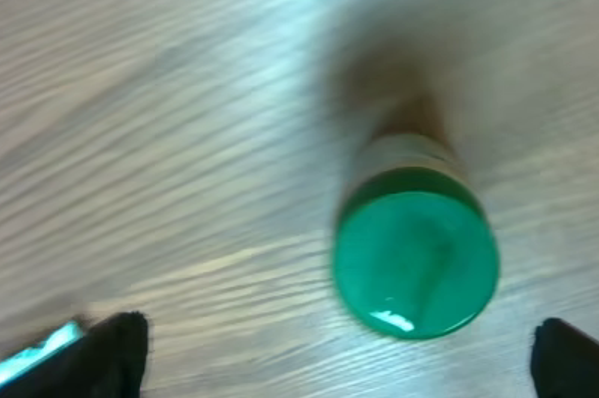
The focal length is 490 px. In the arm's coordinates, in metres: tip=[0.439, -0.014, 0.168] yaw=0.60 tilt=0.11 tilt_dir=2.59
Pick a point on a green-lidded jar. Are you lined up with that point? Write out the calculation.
Green-lidded jar: pixel (416, 248)
Where the gripper would land: (360, 124)
Gap right in the image ≈ 0.022 m
Gap up in the image ≈ -0.025 m
Image right, in the arm's axes = (cos(yaw), sin(yaw)) = (cos(0.60), sin(0.60)) = (0.825, 0.565)
Image up, in the arm's axes = (-sin(yaw), cos(yaw)) = (-0.565, 0.825)
Move = gap right × image right + gap up × image up = 0.022 × (0.825, 0.565) + (-0.025) × (-0.565, 0.825) = (0.032, -0.008) m
Goal = tip + move = (0.439, -0.014) + (0.032, -0.008) = (0.471, -0.022) m
Length of the move = √(0.032² + (-0.008)²) = 0.033 m
Lined up (within 0.02 m)? 0.033 ≥ 0.02, so no
